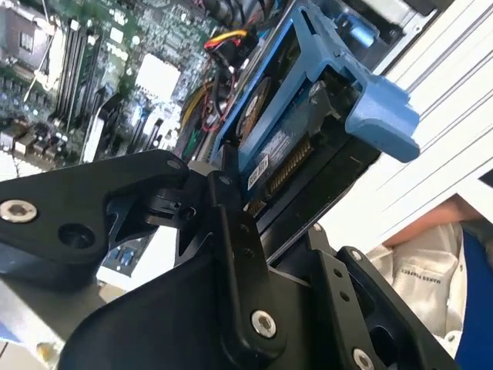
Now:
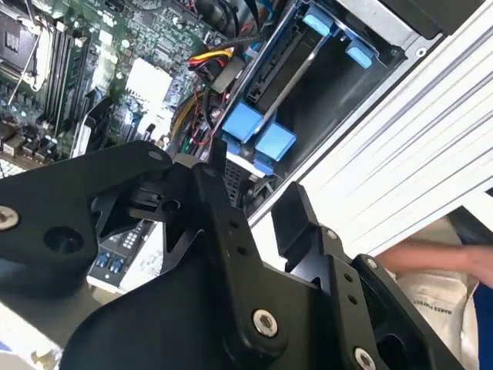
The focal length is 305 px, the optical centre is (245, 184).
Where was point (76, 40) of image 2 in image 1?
[89, 38]
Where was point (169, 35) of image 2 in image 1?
[178, 32]
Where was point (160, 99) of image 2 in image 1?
[168, 94]
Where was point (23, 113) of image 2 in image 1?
[35, 112]
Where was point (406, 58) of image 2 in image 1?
[404, 35]
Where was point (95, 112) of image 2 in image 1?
[107, 107]
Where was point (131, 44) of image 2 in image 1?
[141, 40]
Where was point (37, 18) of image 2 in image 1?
[51, 18]
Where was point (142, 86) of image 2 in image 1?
[151, 82]
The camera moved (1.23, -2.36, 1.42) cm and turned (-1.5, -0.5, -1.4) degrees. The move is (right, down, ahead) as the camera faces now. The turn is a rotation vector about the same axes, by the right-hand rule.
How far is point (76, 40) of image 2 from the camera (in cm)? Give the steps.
In image 1: (89, 38)
Lens distortion: small
Without the rotation = (89, 38) rotated by (1.5, 0.5, 1.4) degrees = (94, 25)
Disparity in x = 94 - 76 = 18 px
Pixels from centre = 94 - 245 = -151 px
Depth = (focal length × move right - pixels from centre × move ahead) / disparity = (305 × 1.23 - (-151) × 1.42) / 18 = (375.15 - (-214.42)) / 18 = 589.57 / 18 = 32.8 cm
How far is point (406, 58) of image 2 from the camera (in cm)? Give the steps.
In image 1: (404, 35)
Lens distortion: small
Without the rotation = (404, 35) rotated by (1.5, 0.5, 1.4) degrees = (413, 28)
Disparity in y = 28 - 58 = -30 px
Pixels from centre = 28 - 184 = -156 px
Depth = (focal length × move down - pixels from centre × move ahead) / disparity = (305 × (-2.36) - (-156) × 1.42) / (-30) = (-719.8 - (-221.52)) / (-30) = -498.28 / (-30) = 16.6 cm
